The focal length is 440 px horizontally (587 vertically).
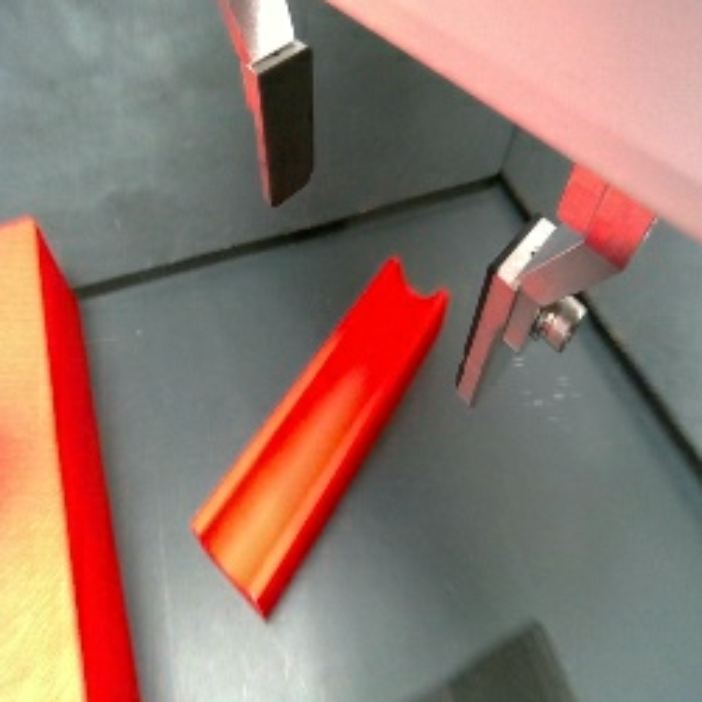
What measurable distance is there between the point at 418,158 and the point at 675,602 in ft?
0.751

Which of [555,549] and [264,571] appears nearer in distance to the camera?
[264,571]

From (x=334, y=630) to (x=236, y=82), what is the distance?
23.1 centimetres

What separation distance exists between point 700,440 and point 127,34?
33.9cm

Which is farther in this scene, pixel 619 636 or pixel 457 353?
pixel 457 353

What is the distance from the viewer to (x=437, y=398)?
234 millimetres

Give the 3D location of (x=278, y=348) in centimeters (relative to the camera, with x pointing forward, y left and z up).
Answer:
(24.6, 4.1, 0.1)

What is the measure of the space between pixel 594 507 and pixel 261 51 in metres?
0.205

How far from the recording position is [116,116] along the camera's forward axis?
0.247 meters

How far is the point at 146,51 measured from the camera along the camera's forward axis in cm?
24.6

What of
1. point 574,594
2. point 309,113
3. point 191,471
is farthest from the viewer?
point 191,471

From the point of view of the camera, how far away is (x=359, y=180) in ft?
0.942

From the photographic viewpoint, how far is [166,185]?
0.258 metres

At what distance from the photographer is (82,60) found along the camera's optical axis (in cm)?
23.9

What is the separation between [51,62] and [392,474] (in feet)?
0.811

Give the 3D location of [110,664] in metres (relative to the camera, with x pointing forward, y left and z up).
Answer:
(0.147, 0.083, -0.081)

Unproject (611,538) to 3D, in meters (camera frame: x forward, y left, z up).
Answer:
(0.200, -0.119, -0.065)

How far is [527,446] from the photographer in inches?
8.74

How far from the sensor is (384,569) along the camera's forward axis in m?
0.191

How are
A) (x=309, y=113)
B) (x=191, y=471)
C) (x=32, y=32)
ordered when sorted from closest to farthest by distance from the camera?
(x=309, y=113), (x=191, y=471), (x=32, y=32)

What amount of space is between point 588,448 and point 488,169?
0.162m

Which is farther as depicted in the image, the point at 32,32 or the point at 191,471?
the point at 32,32

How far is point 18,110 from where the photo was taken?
0.770 feet
